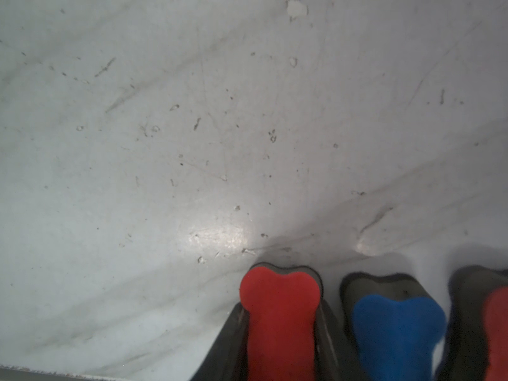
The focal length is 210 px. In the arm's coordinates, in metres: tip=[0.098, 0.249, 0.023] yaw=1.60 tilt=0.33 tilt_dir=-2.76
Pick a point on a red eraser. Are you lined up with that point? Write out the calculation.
Red eraser: pixel (280, 289)
Where the gripper would land: (282, 312)
Offset right in the picture ≈ -0.001 m
Offset up in the picture ≈ 0.014 m
Picture right, in the arm's axes = (cos(yaw), sin(yaw)) = (cos(1.60), sin(1.60)) = (-0.029, 1.000)
Picture up, in the arm's axes = (-sin(yaw), cos(yaw)) = (-1.000, -0.029)
Move = offset right * picture right + offset up * picture up = -0.001 * (-0.029, 1.000) + 0.014 * (-1.000, -0.029) = (-0.014, -0.001) m
Target = tip + move = (0.098, 0.249) + (-0.014, -0.001) = (0.084, 0.248) m
Distance to move = sqrt((-0.014)^2 + (-0.001)^2) = 0.014 m
Lined up (within 0.02 m)? 0.014 < 0.02, so yes
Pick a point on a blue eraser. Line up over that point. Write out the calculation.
Blue eraser: pixel (396, 323)
Where the gripper would land: (282, 312)
Offset right in the picture ≈ 0.045 m
Offset up in the picture ≈ 0.005 m (as if seen from straight overhead; perspective puts the point's pixel below the landing spot)
Picture right, in the arm's axes = (cos(yaw), sin(yaw)) = (cos(1.60), sin(1.60)) = (-0.029, 1.000)
Picture up, in the arm's axes = (-sin(yaw), cos(yaw)) = (-1.000, -0.029)
Move = offset right * picture right + offset up * picture up = 0.045 * (-0.029, 1.000) + 0.005 * (-1.000, -0.029) = (-0.006, 0.045) m
Target = tip + move = (0.098, 0.249) + (-0.006, 0.045) = (0.092, 0.294) m
Distance to move = sqrt((-0.006)^2 + 0.045^2) = 0.045 m
Lined up before the move (within 0.02 m)? 0.045 >= 0.02, so no
